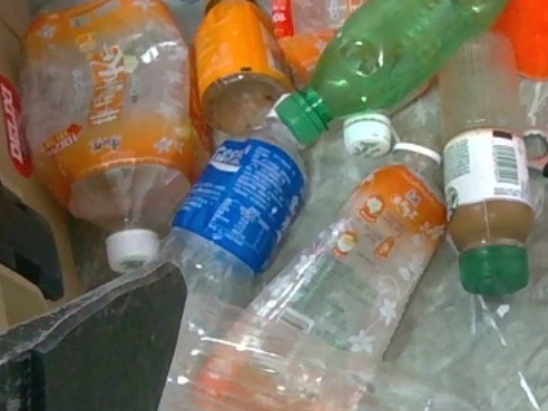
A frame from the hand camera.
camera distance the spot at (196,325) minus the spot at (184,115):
-0.065m
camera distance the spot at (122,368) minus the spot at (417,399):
-0.244m
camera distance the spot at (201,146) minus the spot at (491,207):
0.086m
